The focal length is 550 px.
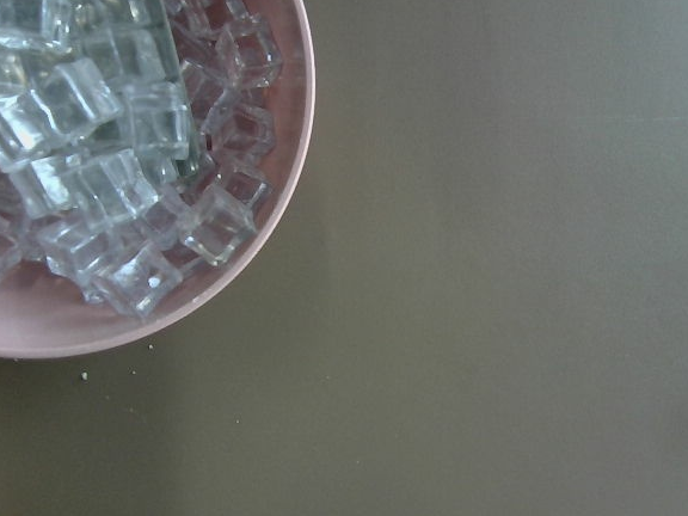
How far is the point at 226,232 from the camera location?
223 mm

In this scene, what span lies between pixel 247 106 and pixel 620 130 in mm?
210

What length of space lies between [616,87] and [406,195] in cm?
13.5

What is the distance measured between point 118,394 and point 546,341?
238mm

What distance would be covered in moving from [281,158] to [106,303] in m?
0.098

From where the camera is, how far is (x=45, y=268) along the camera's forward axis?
0.255 meters

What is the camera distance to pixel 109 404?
299mm

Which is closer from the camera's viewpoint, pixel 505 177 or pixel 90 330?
pixel 90 330

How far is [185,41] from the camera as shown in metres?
0.245

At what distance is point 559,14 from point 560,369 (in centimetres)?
20.1

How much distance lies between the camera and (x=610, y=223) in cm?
31.3

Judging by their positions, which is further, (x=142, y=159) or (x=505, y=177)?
(x=505, y=177)

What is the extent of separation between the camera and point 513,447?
0.317 metres

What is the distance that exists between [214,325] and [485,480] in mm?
178

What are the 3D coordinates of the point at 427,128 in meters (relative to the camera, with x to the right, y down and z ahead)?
(0.046, -0.071, 0.301)

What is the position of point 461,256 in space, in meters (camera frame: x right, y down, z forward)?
(0.066, -0.001, 0.308)

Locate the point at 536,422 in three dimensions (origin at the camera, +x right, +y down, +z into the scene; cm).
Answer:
(11.1, 9.5, 31.7)

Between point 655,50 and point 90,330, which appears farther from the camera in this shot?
point 655,50

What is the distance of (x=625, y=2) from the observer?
0.305 meters

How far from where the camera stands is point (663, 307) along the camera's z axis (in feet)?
1.045

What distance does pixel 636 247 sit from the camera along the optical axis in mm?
315
